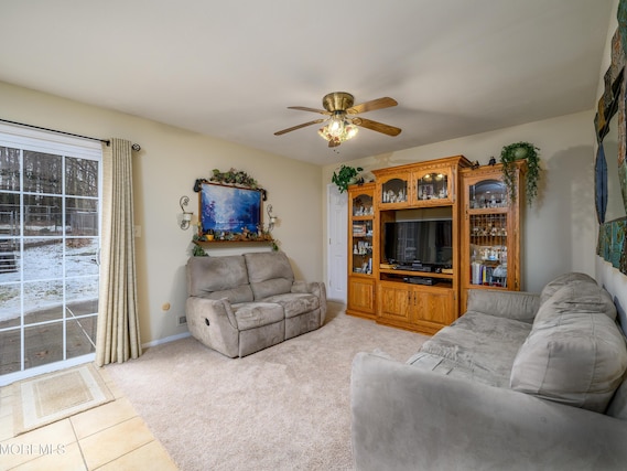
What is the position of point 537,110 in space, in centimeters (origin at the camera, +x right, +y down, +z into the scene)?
(235, -131, 319)

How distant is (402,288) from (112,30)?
3857mm

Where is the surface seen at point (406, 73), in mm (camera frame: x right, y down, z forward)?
(739, -1298, 2414)

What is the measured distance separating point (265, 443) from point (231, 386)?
77cm

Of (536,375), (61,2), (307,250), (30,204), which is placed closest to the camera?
(536,375)

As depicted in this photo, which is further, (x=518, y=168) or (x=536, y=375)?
(x=518, y=168)

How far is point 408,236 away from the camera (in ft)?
13.8

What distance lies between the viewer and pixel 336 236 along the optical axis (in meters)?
5.36

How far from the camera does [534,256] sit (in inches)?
139

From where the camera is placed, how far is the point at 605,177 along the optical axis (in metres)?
1.98

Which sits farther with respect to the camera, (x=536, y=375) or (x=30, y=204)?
(x=30, y=204)

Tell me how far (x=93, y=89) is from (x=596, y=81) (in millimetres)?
4388

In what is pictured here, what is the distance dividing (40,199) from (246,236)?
2.22 meters

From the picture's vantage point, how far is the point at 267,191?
15.2ft

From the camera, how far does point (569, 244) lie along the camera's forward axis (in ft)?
11.0

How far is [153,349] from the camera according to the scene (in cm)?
329

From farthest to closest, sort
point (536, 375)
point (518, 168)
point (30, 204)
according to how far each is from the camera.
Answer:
point (518, 168)
point (30, 204)
point (536, 375)

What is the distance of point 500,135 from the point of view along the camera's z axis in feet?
12.3

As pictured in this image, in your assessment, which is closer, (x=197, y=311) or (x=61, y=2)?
(x=61, y=2)

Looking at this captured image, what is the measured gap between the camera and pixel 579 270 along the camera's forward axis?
328 cm

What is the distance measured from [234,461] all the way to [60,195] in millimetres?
2852

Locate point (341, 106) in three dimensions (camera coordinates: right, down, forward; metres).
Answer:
(0.24, -1.15, 2.68)

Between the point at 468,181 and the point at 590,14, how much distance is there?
200cm
